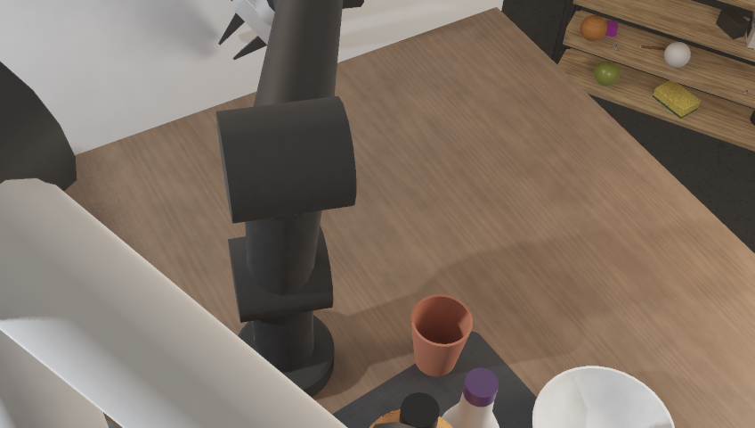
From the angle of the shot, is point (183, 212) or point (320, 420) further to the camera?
point (183, 212)

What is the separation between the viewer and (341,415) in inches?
41.74

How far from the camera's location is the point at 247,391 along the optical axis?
1.669ft

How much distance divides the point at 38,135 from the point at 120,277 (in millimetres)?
88

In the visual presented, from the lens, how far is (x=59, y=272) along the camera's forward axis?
19.14 inches

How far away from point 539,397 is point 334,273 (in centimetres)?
30.6

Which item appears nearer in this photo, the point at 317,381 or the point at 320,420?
the point at 320,420

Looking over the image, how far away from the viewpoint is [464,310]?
106.6cm

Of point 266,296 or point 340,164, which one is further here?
point 266,296

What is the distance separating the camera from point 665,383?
110.6cm

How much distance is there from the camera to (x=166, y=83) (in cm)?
129.7

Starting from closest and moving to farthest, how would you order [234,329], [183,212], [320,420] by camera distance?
[320,420], [234,329], [183,212]

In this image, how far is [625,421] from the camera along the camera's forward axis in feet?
3.492

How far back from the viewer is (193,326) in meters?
0.511

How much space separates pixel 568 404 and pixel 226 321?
1.360 ft

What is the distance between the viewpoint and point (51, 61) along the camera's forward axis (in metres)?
1.173

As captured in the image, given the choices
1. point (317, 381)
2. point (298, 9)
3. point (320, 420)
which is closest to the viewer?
point (320, 420)

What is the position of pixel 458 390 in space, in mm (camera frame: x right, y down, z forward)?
(93, 204, 1088)

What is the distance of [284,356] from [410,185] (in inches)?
14.19

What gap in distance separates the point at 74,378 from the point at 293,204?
24.5 centimetres

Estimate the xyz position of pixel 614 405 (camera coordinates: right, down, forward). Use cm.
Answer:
(27.1, 21.8, 107.2)

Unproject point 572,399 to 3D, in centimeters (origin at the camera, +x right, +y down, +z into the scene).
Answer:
(22.2, 21.2, 107.2)

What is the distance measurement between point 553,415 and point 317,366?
27.2 cm
